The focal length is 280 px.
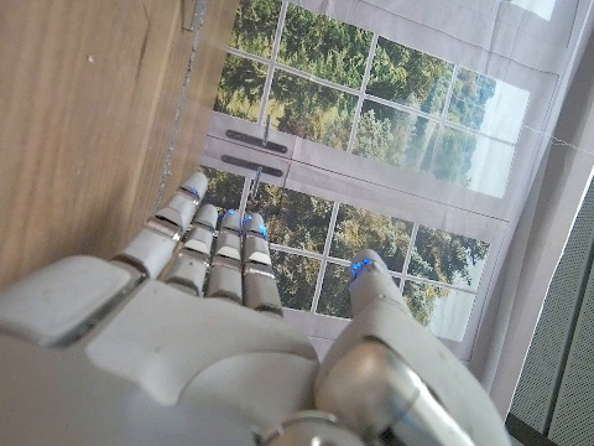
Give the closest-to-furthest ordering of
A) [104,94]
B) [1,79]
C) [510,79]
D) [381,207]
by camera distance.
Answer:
1. [1,79]
2. [104,94]
3. [381,207]
4. [510,79]

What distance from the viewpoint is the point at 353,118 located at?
0.606 meters

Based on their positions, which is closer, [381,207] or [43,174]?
[43,174]

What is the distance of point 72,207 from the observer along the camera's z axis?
11.9 cm

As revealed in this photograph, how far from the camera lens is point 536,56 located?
2.298 ft

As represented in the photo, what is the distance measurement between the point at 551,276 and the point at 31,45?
95.9 cm

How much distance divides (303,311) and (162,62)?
50.8 cm

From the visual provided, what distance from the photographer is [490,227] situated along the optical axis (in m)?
0.707

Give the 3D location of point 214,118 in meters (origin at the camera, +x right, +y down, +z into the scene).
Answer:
(-0.162, -0.187, 0.530)

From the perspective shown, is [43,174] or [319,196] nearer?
[43,174]

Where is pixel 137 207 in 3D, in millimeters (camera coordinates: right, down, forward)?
(-130, -12, 214)

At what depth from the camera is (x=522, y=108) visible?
703 millimetres

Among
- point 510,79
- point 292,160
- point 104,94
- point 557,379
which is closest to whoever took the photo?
point 104,94

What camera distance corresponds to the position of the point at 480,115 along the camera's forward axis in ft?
2.228

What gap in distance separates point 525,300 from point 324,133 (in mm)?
612

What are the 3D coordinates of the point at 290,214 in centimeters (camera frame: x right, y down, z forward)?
(-1.7, -1.5, 58.1)

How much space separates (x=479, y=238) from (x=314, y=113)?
18.77 inches

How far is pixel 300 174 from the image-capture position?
0.581 m

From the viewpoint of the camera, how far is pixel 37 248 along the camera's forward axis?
0.330 feet

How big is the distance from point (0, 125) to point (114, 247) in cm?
12.5

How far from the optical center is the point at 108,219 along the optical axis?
0.532 feet

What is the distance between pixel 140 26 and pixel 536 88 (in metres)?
0.863

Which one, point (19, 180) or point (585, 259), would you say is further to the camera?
point (585, 259)
